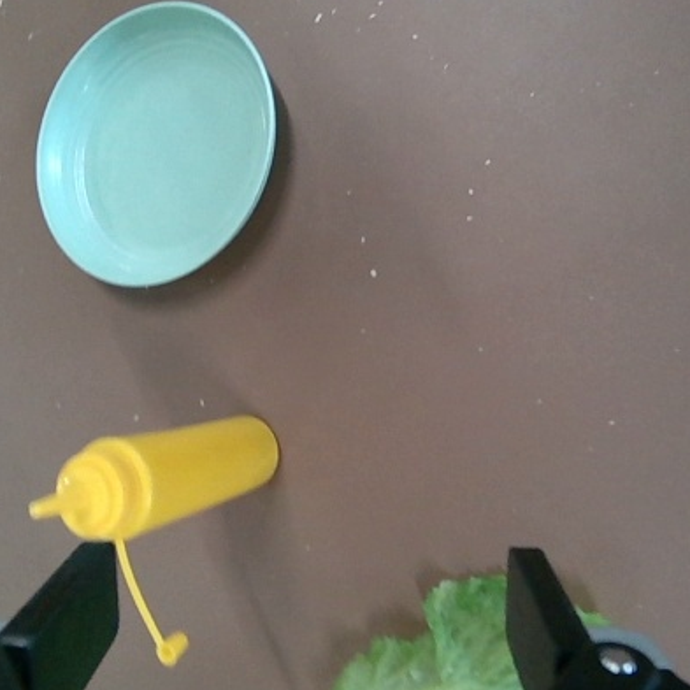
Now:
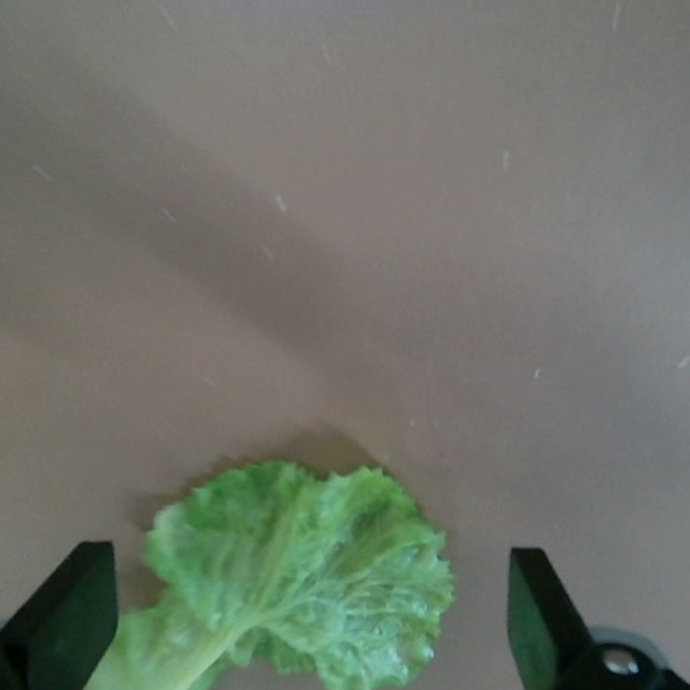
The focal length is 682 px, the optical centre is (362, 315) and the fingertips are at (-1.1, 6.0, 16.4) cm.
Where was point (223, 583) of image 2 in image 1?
[462, 651]
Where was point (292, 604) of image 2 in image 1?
out of view
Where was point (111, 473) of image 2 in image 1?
[422, 540]
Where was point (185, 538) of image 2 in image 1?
[447, 608]
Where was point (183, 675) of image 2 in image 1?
out of view
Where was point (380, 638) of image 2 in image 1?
out of view
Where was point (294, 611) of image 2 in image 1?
out of view
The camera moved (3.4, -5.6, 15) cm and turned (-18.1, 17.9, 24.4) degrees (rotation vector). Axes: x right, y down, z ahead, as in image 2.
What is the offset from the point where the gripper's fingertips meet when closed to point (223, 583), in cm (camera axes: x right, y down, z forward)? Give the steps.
Match in image 1: (462, 651)
Lens distortion: small
With the camera's turn undone = (462, 651) rotated by (18.1, -17.9, -24.4) degrees = (326, 393)
Parallax in y = 393 - 583 = -190 px
Pixels from centre = 393 - 315 = 78 px
Depth = (focal length × move down - pixels from centre × move ahead) / parallax = (682 × (-5.6) - 78 × 15) / (-190) = (-3819.2 - 1170) / (-190) = -4989.2 / (-190) = 26.3 cm
Right of the camera = (x - centre x) × depth / focal length = (223 - 362) × 26.3 / 682 = -5.4 cm
Down from the camera = (y - centre y) × depth / focal length = (583 - 315) × 26.3 / 682 = 10.3 cm
From the fingertips = (right, down, depth) - fingertips = (-5.4, 10.3, 26.3) - (-1.1, 6.0, 16.4) = (-4.3, 4.3, 9.9) cm
Between the fingers? no
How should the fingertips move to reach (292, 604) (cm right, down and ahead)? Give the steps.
Match in image 1: out of view, so can't triangulate
Depth by eye ≈ 26.3 cm
Right of the camera = (x - centre x) × depth / focal length = (292 - 362) × 26.3 / 682 = -2.7 cm
Down from the camera = (y - centre y) × depth / focal length = (604 - 315) × 26.3 / 682 = 11.1 cm
From the fingertips = (right, down, depth) - fingertips = (-2.7, 11.1, 26.3) - (-1.1, 6.0, 16.4) = (-1.6, 5.1, 9.9) cm
Between the fingers? no
